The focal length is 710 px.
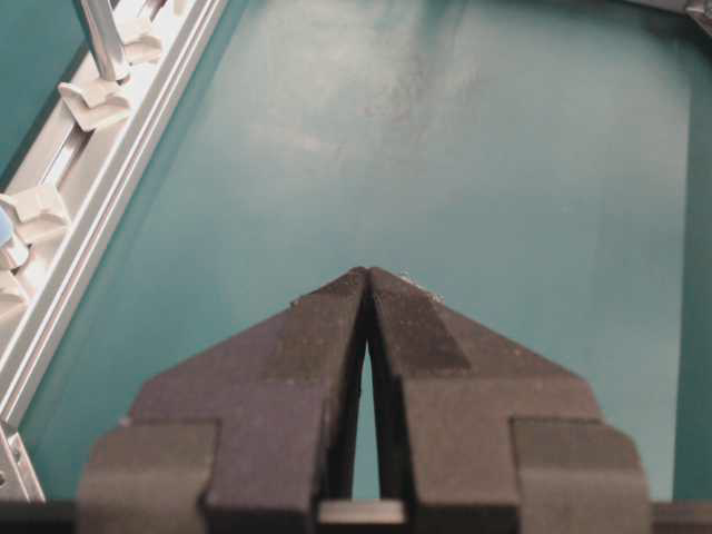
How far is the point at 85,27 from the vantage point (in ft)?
0.786

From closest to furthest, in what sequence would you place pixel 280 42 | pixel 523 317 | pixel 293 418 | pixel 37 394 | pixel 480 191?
pixel 293 418 → pixel 37 394 → pixel 523 317 → pixel 480 191 → pixel 280 42

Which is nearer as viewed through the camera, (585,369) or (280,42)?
(585,369)

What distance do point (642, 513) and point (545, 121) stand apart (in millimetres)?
260

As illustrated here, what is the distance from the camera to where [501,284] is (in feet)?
0.874

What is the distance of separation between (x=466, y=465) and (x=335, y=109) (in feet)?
0.810

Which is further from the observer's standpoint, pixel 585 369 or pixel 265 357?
pixel 585 369

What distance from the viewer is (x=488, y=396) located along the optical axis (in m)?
0.077

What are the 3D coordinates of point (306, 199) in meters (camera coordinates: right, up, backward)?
(-0.015, 0.025, -0.278)

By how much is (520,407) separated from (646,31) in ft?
1.021

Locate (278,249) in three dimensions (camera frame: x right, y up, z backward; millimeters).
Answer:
(-24, 5, -267)

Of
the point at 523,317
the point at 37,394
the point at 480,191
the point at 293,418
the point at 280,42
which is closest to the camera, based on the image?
the point at 293,418

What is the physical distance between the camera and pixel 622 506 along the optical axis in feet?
0.213

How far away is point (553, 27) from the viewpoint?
330mm

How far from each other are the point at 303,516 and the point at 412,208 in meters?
0.222

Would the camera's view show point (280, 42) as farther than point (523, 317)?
Yes

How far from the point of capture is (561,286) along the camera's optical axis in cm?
26.7

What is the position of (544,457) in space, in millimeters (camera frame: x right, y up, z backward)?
(19, -19, -68)

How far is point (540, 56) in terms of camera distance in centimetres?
32.1

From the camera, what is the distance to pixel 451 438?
0.071 metres

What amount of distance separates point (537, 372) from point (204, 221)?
20.5 centimetres

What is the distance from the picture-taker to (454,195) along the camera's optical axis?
0.931 ft

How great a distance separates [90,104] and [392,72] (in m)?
0.129
